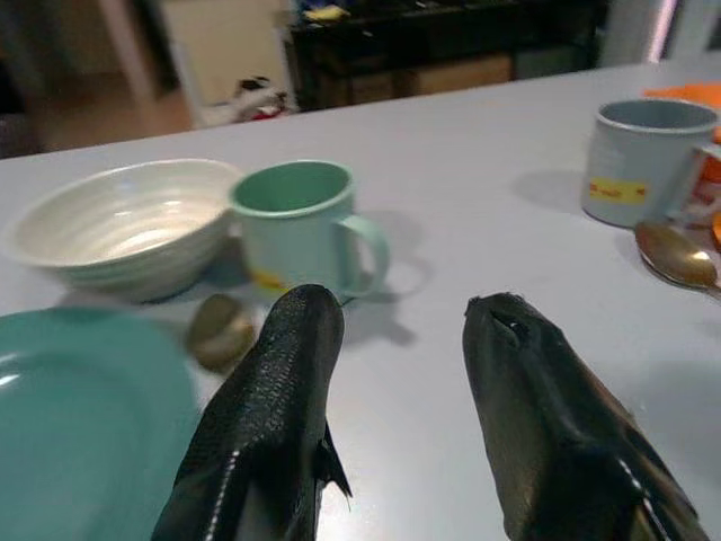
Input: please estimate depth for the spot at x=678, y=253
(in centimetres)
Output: ~30.9 centimetres
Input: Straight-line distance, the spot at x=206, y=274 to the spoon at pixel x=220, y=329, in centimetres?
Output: ~7.4 centimetres
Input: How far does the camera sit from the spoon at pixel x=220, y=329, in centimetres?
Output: ~28.6 centimetres
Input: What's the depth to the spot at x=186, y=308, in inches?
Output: ~12.4 inches
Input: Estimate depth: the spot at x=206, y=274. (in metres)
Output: ~0.344 metres
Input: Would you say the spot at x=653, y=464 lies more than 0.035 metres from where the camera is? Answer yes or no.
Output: yes
